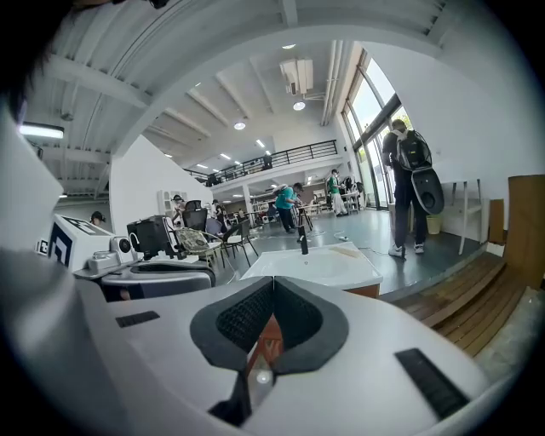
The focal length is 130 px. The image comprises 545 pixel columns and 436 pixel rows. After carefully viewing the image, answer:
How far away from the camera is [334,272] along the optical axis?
497 mm

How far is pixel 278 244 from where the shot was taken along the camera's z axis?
2.71 metres

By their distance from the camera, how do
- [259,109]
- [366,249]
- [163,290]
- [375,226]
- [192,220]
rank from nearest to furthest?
1. [163,290]
2. [366,249]
3. [192,220]
4. [375,226]
5. [259,109]

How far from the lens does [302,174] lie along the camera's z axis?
6215mm

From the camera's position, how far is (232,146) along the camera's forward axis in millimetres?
5924

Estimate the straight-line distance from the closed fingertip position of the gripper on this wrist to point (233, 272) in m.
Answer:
1.82

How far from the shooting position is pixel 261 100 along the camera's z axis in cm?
454.9

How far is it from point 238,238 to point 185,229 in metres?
0.84

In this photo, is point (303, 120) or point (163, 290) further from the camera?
point (303, 120)

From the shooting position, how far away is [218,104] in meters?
4.31

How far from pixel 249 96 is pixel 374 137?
196.60 inches

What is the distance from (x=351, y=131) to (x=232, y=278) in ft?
20.06

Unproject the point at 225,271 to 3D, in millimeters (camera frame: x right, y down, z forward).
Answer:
(-729, 840, 1738)

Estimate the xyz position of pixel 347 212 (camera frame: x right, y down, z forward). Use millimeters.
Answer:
(2586, -61, 4278)

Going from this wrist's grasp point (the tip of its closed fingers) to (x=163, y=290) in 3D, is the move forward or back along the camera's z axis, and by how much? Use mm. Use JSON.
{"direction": "back", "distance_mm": 33}

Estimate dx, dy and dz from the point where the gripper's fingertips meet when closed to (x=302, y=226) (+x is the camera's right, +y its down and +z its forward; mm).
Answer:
(171, 17, 642)

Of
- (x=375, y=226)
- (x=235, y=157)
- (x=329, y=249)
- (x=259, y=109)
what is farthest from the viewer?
(x=235, y=157)

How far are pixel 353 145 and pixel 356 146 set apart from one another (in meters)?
0.20

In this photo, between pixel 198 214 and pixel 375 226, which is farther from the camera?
pixel 375 226

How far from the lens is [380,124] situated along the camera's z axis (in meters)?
2.42

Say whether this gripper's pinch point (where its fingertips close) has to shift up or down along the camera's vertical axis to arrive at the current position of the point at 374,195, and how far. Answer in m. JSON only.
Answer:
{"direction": "up", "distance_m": 0.687}

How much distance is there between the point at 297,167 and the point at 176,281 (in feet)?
21.15

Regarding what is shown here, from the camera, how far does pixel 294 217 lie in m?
3.62

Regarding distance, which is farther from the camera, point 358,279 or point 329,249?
point 329,249

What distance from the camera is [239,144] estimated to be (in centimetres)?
589.4

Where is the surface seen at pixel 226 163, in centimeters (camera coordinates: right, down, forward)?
(-256.8, -269.7, 643.1)

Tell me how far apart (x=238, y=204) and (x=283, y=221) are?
407.1 cm
